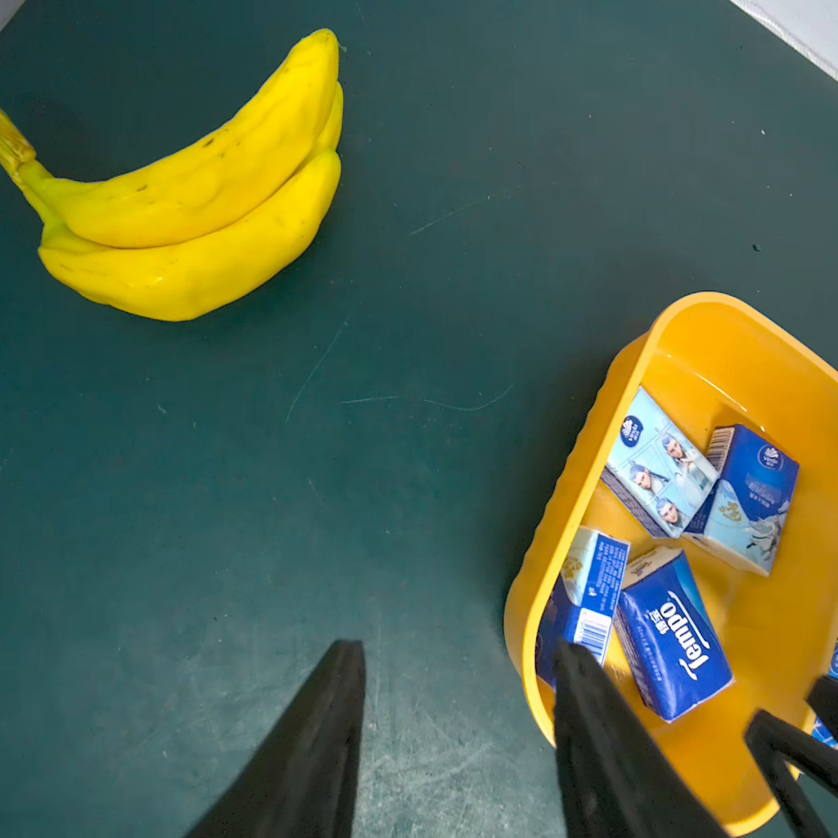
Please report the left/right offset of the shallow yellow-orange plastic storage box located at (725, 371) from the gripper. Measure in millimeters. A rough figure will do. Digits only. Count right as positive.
178

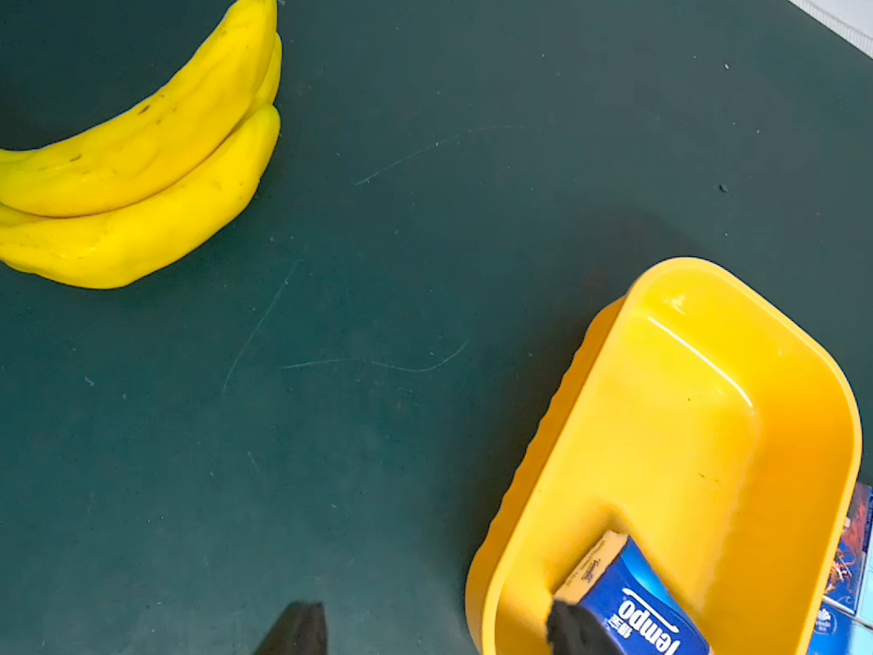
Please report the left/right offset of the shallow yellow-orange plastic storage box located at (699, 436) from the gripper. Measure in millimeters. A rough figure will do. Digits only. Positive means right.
165

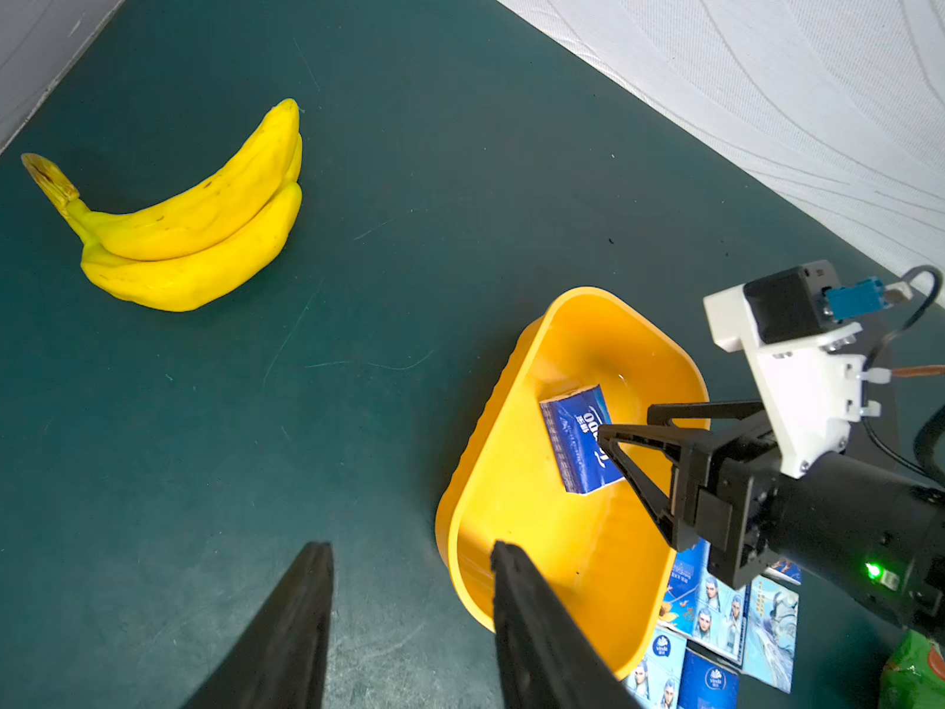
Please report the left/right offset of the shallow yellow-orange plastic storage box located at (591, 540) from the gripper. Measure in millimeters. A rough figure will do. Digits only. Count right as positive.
150

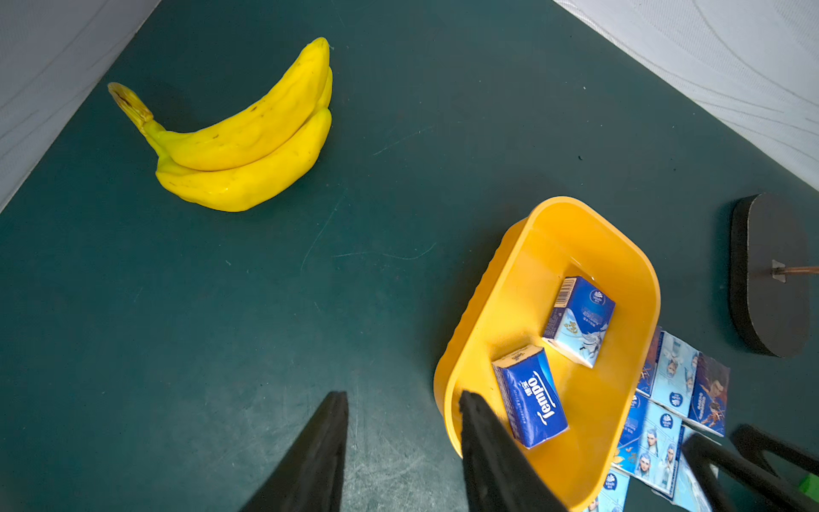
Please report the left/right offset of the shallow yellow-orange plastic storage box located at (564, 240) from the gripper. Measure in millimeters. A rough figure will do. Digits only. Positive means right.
181

